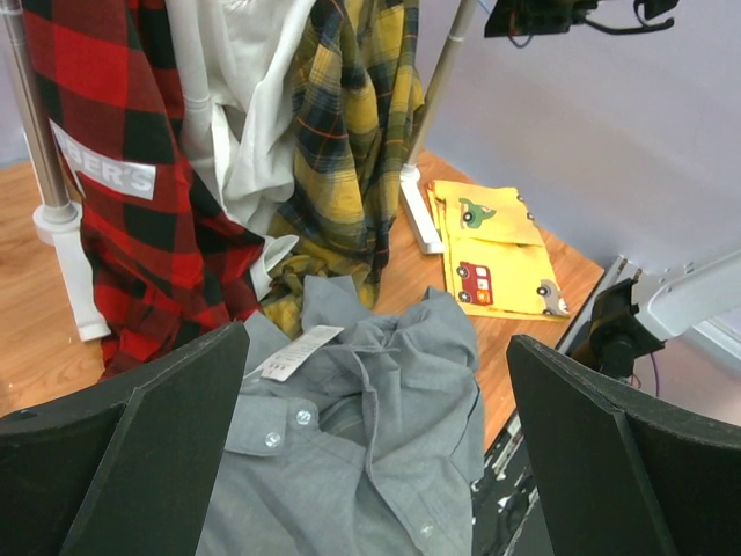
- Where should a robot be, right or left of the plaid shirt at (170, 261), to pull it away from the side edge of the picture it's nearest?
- right
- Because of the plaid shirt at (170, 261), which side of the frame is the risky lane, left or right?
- left
